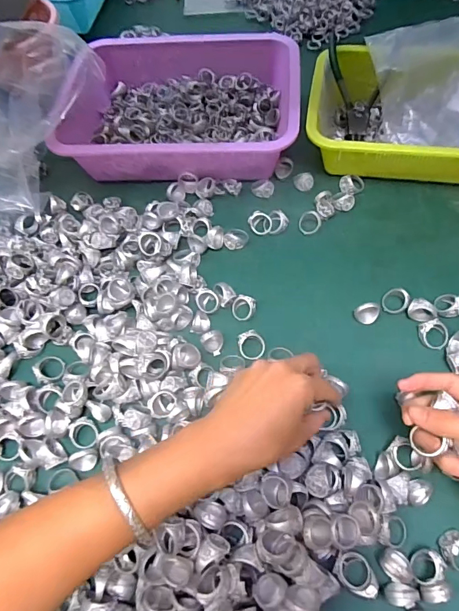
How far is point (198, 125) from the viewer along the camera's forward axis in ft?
1.837

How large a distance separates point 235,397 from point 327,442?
114 mm

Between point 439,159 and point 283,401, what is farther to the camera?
point 439,159

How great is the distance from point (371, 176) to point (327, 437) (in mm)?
331

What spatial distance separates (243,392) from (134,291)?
20.9 cm

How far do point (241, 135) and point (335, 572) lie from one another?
1.575 feet

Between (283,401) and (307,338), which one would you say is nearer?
(283,401)

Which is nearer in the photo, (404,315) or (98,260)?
(404,315)

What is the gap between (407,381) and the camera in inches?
12.57

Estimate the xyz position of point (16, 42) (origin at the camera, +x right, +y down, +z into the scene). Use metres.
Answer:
(-0.230, -0.285, 0.477)

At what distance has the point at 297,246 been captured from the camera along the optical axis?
1.661 ft

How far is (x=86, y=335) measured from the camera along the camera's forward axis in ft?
1.498

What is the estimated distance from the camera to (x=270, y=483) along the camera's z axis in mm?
350

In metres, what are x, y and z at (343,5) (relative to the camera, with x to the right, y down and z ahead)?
(0.186, -0.487, 0.698)

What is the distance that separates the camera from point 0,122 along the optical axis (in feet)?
1.511

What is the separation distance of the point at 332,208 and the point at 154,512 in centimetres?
39.0

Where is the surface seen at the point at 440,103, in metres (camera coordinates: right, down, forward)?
(0.260, -0.248, 0.523)

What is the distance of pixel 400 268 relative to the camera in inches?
19.03

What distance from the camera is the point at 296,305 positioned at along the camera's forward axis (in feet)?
1.515

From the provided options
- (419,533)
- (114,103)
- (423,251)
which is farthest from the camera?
(114,103)

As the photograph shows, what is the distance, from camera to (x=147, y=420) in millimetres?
401

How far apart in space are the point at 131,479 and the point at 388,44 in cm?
57.5

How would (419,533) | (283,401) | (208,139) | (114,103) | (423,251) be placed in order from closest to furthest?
(283,401) < (419,533) < (423,251) < (208,139) < (114,103)
